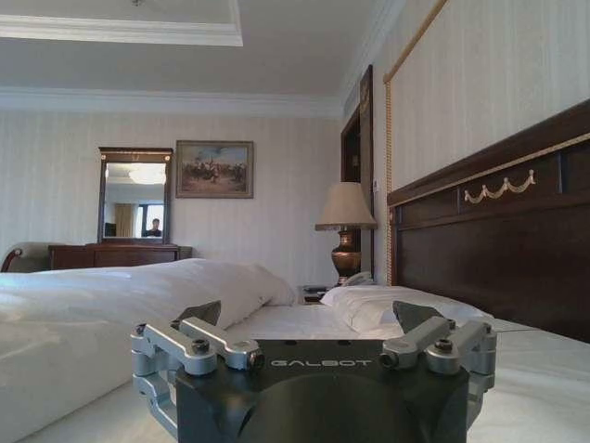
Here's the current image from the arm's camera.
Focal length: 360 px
the point at column 302, row 205 depth estimate = 378 cm
the point at column 402, row 32 camera range = 209 cm
proximity winner the point at column 436, row 130 vs the point at column 124, row 221 = the point at column 436, row 130
sensor-to-point at column 150, row 299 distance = 90 cm
the point at column 577, row 378 to the point at column 436, row 130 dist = 131 cm
the point at column 277, row 242 depth (from camera) = 374 cm
